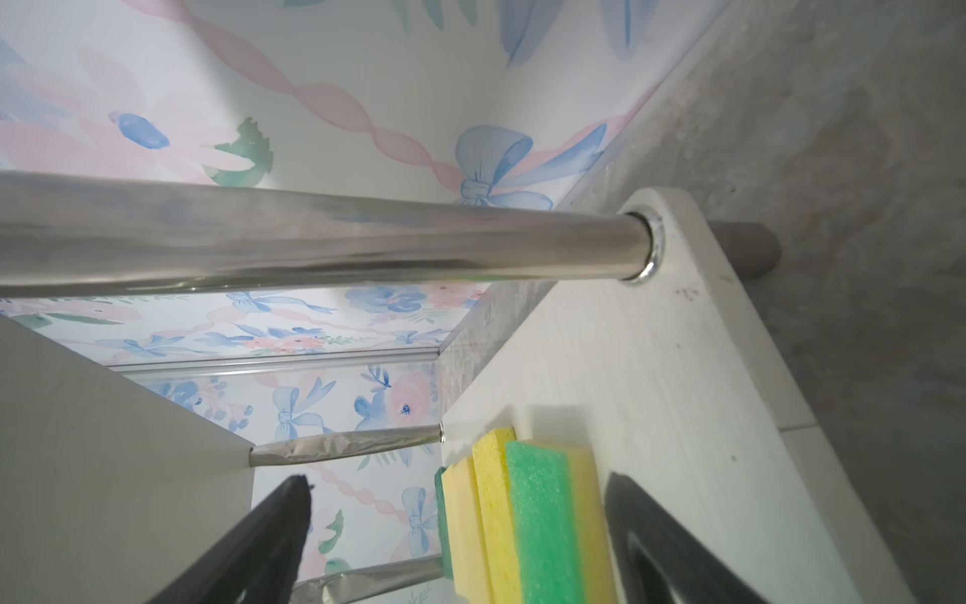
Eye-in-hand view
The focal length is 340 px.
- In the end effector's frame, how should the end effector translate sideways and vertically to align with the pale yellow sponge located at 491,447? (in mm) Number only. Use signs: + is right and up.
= (29, -132)
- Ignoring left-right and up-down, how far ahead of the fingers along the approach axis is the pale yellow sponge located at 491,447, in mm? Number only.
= 131
